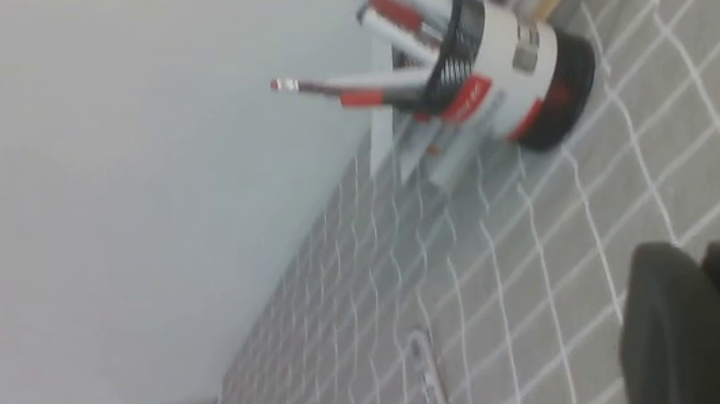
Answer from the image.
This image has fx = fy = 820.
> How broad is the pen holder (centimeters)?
9.8
